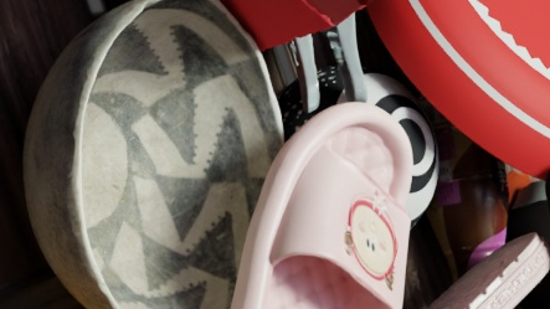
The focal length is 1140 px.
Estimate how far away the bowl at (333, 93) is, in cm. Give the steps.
Endpoints: (287, 87), (436, 190)
Physical size ≈ 11.4 cm
Apparent size = √((436 − 287)² + (190 − 87)²) = 181 px
Depth = focal length × physical size / apparent size = 1140 × 11.4 / 181 = 71.8 cm
